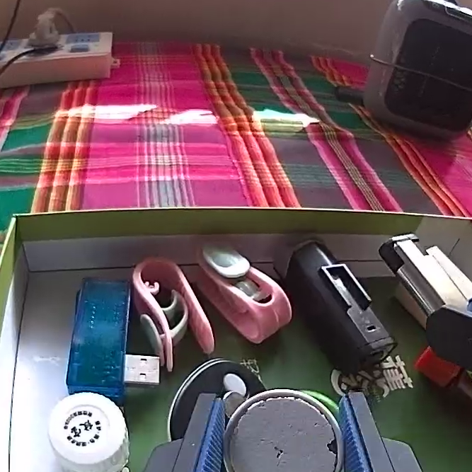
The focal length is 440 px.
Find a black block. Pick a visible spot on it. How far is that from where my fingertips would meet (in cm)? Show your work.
Where the fingertips would meet: pixel (276, 407), depth ≈ 13.1 cm
Black block: pixel (340, 308), depth ≈ 18.5 cm
Forward = object depth - fingertip depth = 18.5 - 13.1 = 5.4 cm
Right of the fingertips ≈ 2.7 cm
Down from the fingertips ≈ -2.8 cm
Total distance = √(forward² + right² + down²) = √(5.4² + 2.7² + (-2.8)²) = 6.7 cm
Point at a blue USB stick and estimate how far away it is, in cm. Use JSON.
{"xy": [99, 337], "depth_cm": 15.5}
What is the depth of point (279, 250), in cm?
21.2
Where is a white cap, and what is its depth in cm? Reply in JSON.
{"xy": [88, 432], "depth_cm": 12.7}
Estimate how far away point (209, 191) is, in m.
0.255
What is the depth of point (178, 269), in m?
0.183
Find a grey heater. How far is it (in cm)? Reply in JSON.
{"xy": [432, 64], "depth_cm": 33.5}
